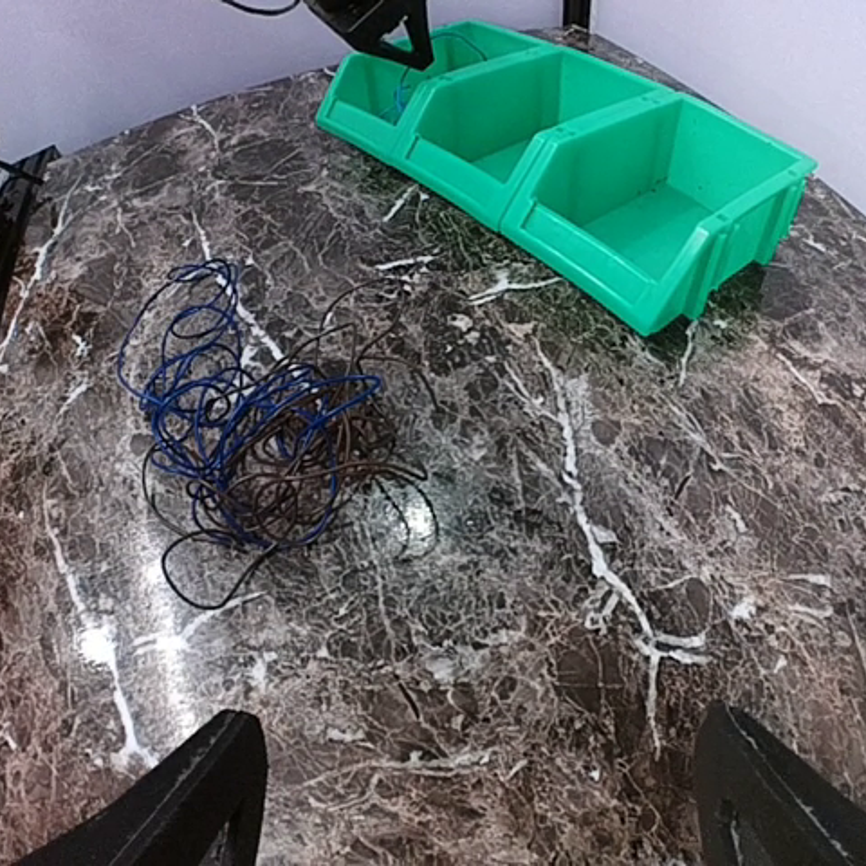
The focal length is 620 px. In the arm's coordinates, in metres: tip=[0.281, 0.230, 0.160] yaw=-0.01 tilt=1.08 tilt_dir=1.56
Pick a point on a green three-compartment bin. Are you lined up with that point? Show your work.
Green three-compartment bin: pixel (635, 188)
Going straight down, the gripper lands at: (478, 794)
Offset right in the picture ≈ 0.116 m
Offset up in the picture ≈ 0.386 m
Picture right, in the arm's axes = (cos(yaw), sin(yaw)) = (cos(-0.01), sin(-0.01)) = (1.000, -0.010)
Picture up, in the arm's axes = (-sin(yaw), cos(yaw)) = (0.010, 1.000)
Move = offset right · picture right + offset up · picture up = 0.116 · (1.000, -0.010) + 0.386 · (0.010, 1.000) = (0.120, 0.385) m
Goal = tip + move = (0.281, 0.230) + (0.120, 0.385) = (0.401, 0.615) m
Distance to move = √(0.120² + 0.385²) = 0.403 m
Lined up (within 0.02 m)? 0.403 ≥ 0.02, so no
